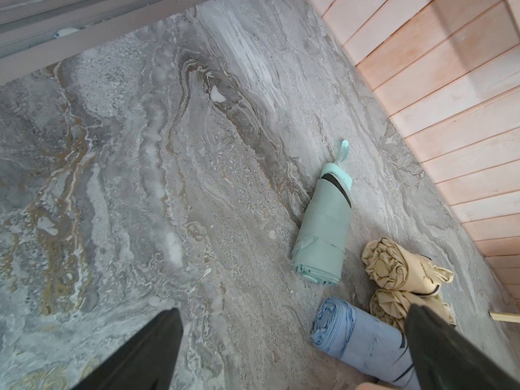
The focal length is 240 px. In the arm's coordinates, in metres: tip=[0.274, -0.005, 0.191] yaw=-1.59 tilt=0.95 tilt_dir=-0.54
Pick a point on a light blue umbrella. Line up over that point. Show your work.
Light blue umbrella: pixel (362, 335)
Spot straight below the gripper: (188, 286)
Gap right in the picture ≈ 0.180 m
Gap up in the picture ≈ -0.055 m
Picture right, in the arm's axes = (cos(yaw), sin(yaw)) = (cos(-1.59), sin(-1.59)) = (-0.019, -1.000)
Picture up, in the arm's axes = (-sin(yaw), cos(yaw)) = (1.000, -0.019)
Move = gap right * picture right + gap up * picture up = 0.180 * (-0.019, -1.000) + (-0.055) * (1.000, -0.019) = (-0.058, -0.179) m
New position = tip + move = (0.274, -0.005) + (-0.058, -0.179) = (0.216, -0.184) m
Distance to move = sqrt((-0.058)^2 + (-0.179)^2) = 0.188 m
Lined up before moving (within 0.02 m)? 0.188 >= 0.02, so no
